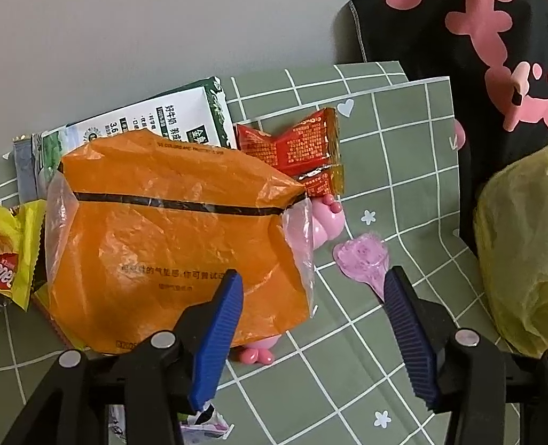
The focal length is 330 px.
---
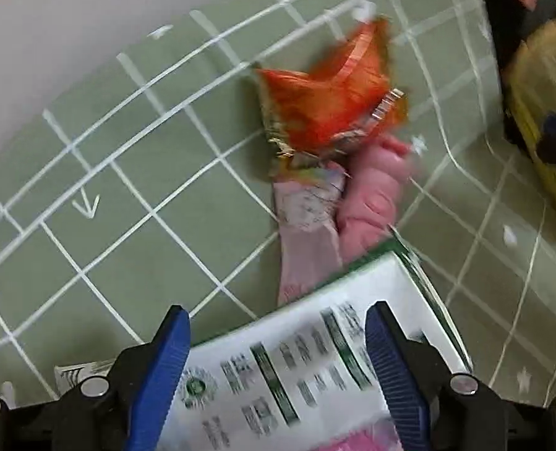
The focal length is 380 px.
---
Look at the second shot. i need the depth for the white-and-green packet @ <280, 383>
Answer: roughly 12.3 centimetres
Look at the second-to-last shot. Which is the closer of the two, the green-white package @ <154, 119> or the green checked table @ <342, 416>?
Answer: the green checked table
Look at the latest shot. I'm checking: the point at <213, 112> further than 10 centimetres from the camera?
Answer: yes
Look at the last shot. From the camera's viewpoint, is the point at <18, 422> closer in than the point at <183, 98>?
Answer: yes
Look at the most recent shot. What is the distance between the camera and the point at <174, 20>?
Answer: roughly 18.6 centimetres
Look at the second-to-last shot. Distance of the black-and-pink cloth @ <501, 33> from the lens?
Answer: roughly 22.5 centimetres
